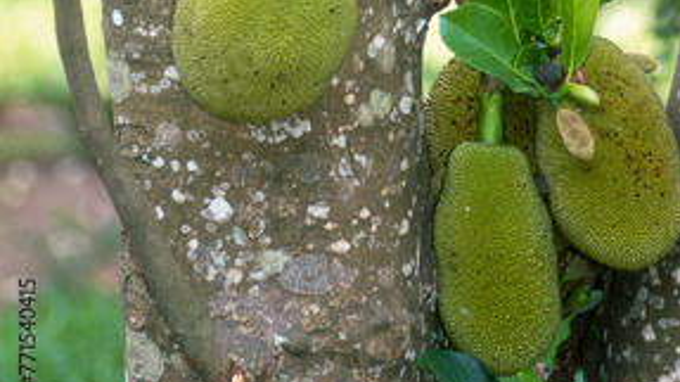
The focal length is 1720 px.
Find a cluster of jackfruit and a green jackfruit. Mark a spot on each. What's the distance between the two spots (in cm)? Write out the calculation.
Cluster of jackfruit: at (517, 217), depth ≈ 153.4 cm
Green jackfruit: at (496, 259), depth ≈ 152.0 cm
Gap across the image ≈ 4.1 cm
Depth gap = 153.4 - 152.0 = 1.4 cm
Distance = √(gap across the image² + depth gap²) = √(4.1² + 1.4²) = 4.3 cm
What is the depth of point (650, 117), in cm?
156.6
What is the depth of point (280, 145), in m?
1.48
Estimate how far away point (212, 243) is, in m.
1.48
